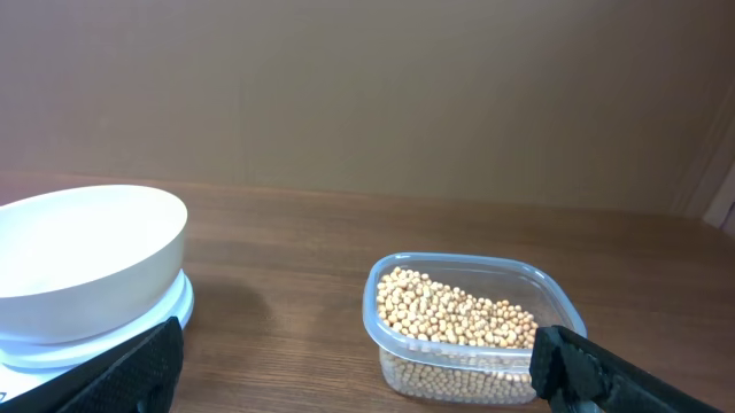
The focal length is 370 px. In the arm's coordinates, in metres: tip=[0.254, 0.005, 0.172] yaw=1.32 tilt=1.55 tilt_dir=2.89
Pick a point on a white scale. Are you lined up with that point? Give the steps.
White scale: at (31, 361)
Going straight down, the gripper lands: below the picture
Gap right in the picture ≈ -0.226 m
Gap up in the picture ≈ 0.113 m
Picture right, in the arm's axes = (cos(yaw), sin(yaw)) = (cos(1.32), sin(1.32)) = (0.248, 0.969)
Picture up, in the arm's axes = (-sin(yaw), cos(yaw)) = (-0.969, 0.248)
Move = gap right × picture right + gap up × picture up = -0.226 × (0.248, 0.969) + 0.113 × (-0.969, 0.248) = (-0.166, -0.191) m
Target = tip + move = (0.254, 0.005) + (-0.166, -0.191) = (0.088, -0.186) m
Distance to move = √((-0.166)² + (-0.191)²) = 0.253 m
Lined up (within 0.02 m)? 0.253 ≥ 0.02, so no
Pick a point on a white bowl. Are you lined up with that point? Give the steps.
White bowl: at (93, 236)
Going straight down, the gripper lands: below the picture
Gap right in the picture ≈ -0.261 m
Gap up in the picture ≈ 0.240 m
Picture right, in the arm's axes = (cos(yaw), sin(yaw)) = (cos(1.32), sin(1.32)) = (0.248, 0.969)
Picture up, in the arm's axes = (-sin(yaw), cos(yaw)) = (-0.969, 0.248)
Move = gap right × picture right + gap up × picture up = -0.261 × (0.248, 0.969) + 0.240 × (-0.969, 0.248) = (-0.297, -0.193) m
Target = tip + move = (0.254, 0.005) + (-0.297, -0.193) = (-0.043, -0.188) m
Distance to move = √((-0.297)² + (-0.193)²) = 0.354 m
Lined up (within 0.02 m)? 0.354 ≥ 0.02, so no
